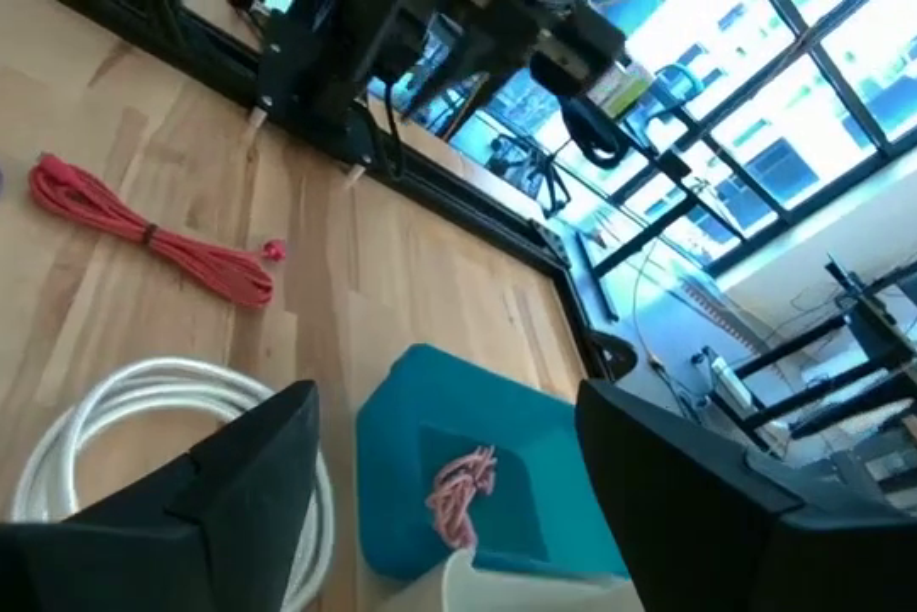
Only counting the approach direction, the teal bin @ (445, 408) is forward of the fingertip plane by 0.245m.
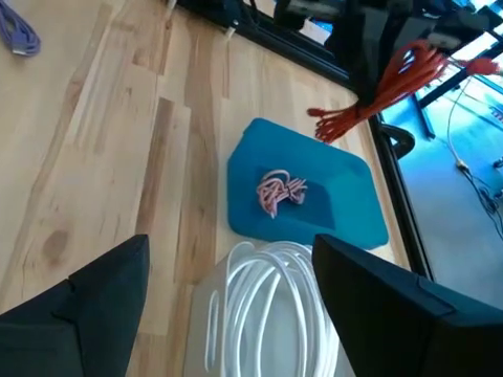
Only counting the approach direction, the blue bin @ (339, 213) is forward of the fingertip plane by 0.320m.
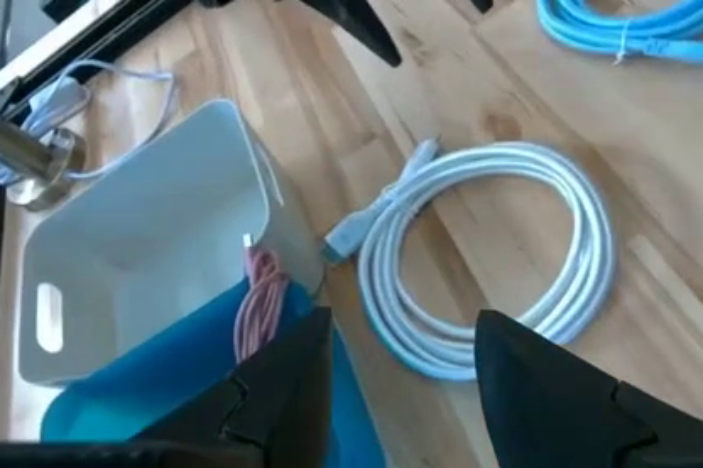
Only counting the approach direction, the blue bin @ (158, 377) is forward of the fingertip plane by 0.199m.
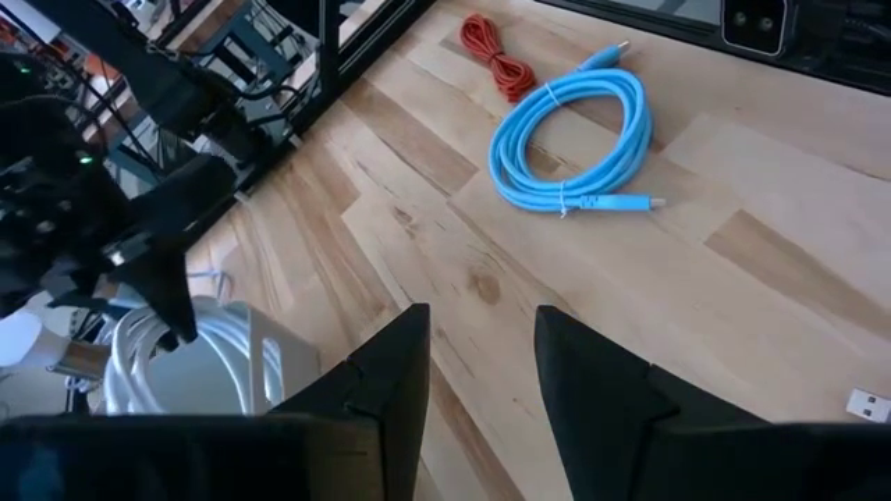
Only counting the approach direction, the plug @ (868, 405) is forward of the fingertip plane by 0.070m.
